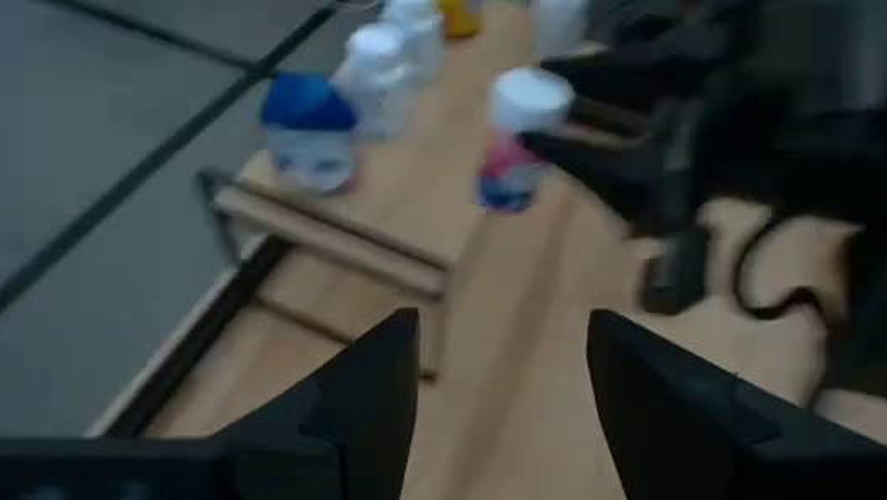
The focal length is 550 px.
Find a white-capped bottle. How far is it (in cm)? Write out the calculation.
Position in the image: (369, 79)
Edge pixels: (361, 28), (382, 138)
Apparent size = √((382 − 361)² + (138 − 28)²) = 112 px
Physical size ≈ 9.0 cm
Distance from the camera = focal length × physical size ÷ apparent size = 550 × 9.0 ÷ 112 = 44.2 cm
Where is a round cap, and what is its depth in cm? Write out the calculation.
Position in the image: (532, 92)
Edge pixels: (493, 100), (573, 100)
Apparent size = 573 − 493 = 80 px
Physical size ≈ 4.1 cm
Distance from the camera = focal length × physical size ÷ apparent size = 550 × 4.1 ÷ 80 = 28.2 cm
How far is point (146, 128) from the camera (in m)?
1.87
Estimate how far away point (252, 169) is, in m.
0.45
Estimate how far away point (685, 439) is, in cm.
7.1
